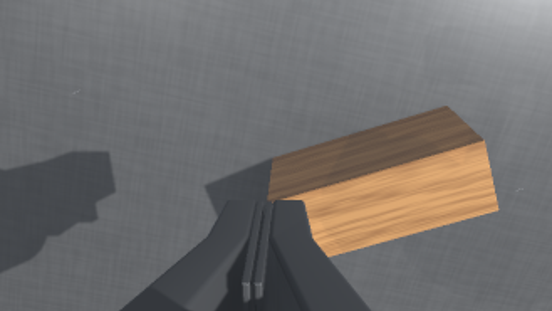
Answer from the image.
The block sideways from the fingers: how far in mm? Roughly 47 mm to the right for the block.
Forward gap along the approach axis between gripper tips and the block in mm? I'd say 82 mm.
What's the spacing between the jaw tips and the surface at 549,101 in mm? approx 198 mm
